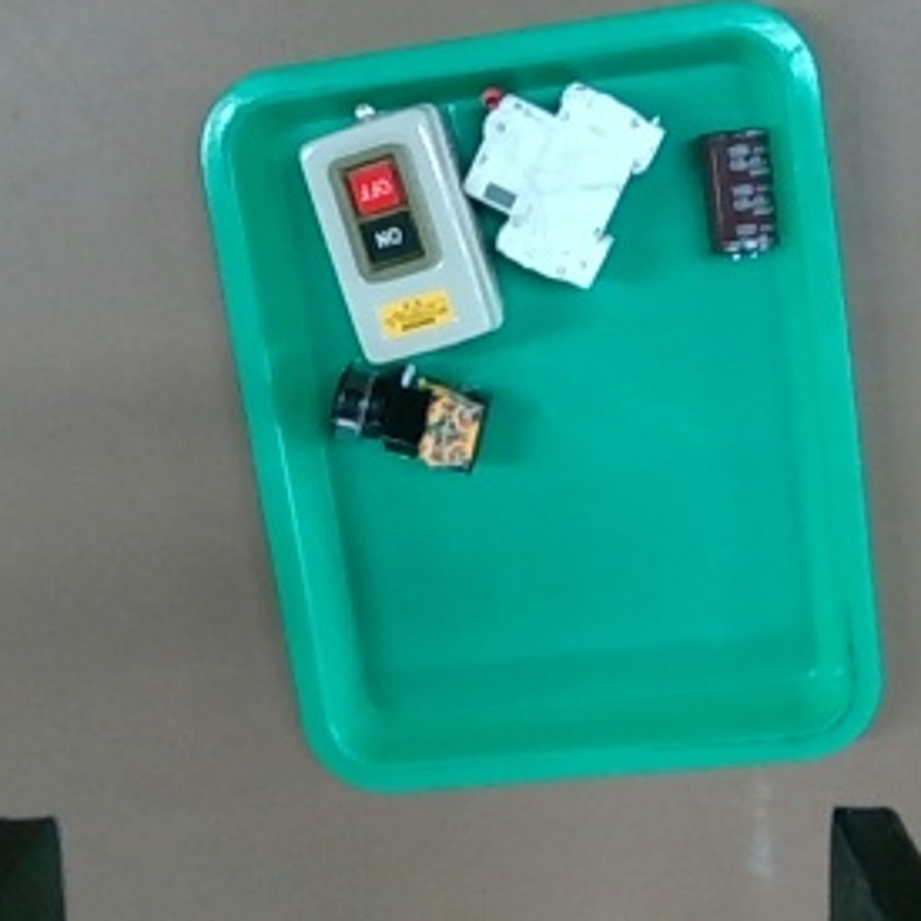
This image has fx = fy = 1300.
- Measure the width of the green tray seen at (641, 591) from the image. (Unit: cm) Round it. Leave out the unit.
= 26
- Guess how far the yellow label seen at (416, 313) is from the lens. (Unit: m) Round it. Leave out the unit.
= 0.54
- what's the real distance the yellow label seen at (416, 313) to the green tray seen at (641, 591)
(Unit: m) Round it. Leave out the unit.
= 0.17
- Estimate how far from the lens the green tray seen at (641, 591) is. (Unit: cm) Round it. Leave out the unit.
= 60
